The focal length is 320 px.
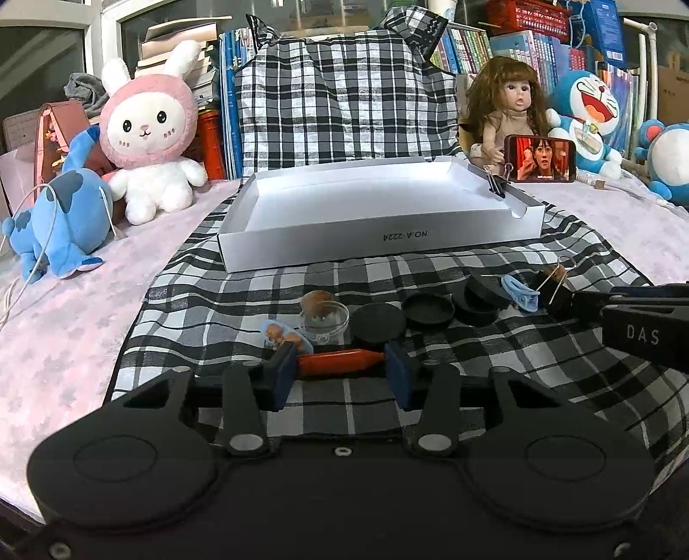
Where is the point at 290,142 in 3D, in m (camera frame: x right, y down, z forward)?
(-0.088, -0.215, 0.507)

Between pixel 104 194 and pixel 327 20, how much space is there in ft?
2.389

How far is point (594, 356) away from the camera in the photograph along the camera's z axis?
5.81 inches

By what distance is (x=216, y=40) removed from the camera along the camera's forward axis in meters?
0.461

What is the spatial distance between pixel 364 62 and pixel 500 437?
0.595 m

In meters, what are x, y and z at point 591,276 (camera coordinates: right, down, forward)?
(0.211, 0.005, 0.212)

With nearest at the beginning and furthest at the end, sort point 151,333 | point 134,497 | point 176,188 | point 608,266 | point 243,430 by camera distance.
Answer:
1. point 134,497
2. point 243,430
3. point 151,333
4. point 608,266
5. point 176,188

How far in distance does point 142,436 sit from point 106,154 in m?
0.511

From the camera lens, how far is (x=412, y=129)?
1.734 feet

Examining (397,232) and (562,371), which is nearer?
(562,371)

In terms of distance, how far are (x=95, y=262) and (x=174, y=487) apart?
36.5 cm

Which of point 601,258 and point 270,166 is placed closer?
point 601,258

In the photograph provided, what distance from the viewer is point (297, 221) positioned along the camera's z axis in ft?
1.124

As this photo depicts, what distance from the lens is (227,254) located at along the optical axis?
0.250 m

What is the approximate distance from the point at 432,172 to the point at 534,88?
29.7 cm

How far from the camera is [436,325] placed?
182 mm

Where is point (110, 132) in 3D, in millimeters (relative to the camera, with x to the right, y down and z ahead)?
(-346, -205, 352)

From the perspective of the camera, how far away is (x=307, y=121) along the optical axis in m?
0.498

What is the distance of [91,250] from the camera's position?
341 millimetres

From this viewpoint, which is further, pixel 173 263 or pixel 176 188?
pixel 176 188

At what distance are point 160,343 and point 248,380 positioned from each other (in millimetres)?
133

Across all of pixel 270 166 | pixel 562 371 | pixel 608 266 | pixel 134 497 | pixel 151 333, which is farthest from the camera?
pixel 270 166

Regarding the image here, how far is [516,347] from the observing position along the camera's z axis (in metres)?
0.165
